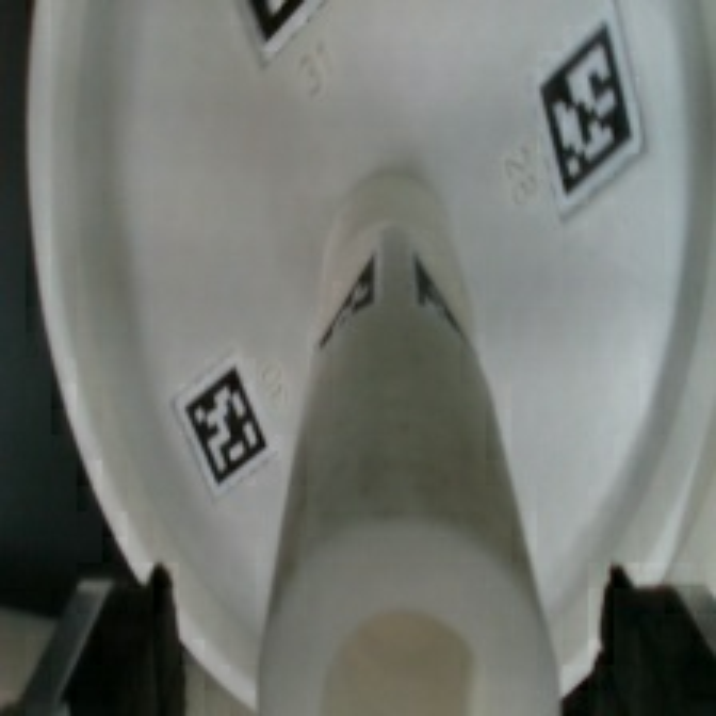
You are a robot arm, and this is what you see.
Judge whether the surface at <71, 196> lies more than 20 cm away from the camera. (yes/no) no
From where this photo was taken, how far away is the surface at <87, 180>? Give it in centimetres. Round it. around 15 cm
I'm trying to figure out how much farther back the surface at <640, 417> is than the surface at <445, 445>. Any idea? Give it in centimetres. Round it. around 9 cm
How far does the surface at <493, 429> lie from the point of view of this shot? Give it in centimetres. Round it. around 8 cm
